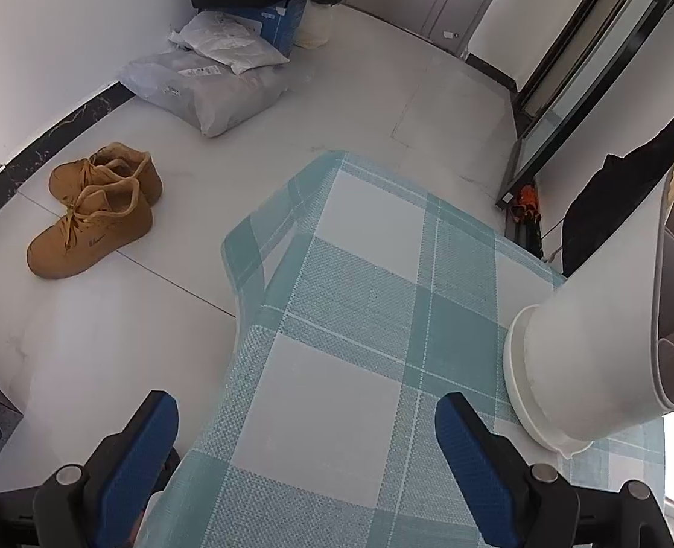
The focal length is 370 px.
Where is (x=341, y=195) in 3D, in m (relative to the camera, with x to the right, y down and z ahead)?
(0.004, -0.056, 0.263)

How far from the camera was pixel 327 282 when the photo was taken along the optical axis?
0.715 feet

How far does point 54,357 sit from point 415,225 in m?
0.594

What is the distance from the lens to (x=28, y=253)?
50.6cm

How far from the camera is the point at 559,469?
204 millimetres

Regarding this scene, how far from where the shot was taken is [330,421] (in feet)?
0.570

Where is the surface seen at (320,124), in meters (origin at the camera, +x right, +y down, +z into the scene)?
(-0.044, -0.448, 1.049)

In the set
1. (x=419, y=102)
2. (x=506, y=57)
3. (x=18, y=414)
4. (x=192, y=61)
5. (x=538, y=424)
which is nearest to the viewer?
(x=538, y=424)

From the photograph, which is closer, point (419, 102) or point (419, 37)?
point (419, 102)

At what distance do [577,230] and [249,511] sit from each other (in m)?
0.692

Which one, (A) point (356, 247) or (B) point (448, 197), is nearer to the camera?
(A) point (356, 247)

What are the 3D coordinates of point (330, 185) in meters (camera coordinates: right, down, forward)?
(-0.004, -0.064, 0.265)

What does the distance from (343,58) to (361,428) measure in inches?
61.96

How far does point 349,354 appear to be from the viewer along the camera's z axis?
0.649 ft

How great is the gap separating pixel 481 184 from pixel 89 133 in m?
1.199

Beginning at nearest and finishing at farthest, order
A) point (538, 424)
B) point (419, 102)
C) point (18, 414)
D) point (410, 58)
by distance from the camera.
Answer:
point (538, 424)
point (18, 414)
point (419, 102)
point (410, 58)

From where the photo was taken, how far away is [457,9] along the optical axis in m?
1.803

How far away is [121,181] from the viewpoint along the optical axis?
595 millimetres

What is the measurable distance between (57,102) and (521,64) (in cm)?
242.5

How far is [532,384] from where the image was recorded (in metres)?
0.203

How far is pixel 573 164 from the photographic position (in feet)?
3.120

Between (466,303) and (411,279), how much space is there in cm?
4.6

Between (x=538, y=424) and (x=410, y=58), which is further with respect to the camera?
(x=410, y=58)
